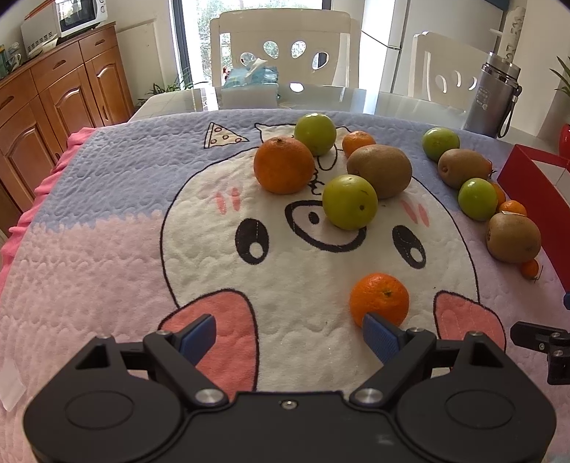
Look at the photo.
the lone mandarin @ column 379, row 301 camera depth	16.2 cm
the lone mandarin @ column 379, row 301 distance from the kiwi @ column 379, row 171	12.9 cm
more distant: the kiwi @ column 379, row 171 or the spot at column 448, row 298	the kiwi @ column 379, row 171
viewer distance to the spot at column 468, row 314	17.9 cm
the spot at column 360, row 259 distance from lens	21.3 cm
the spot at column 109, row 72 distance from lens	118.4 cm
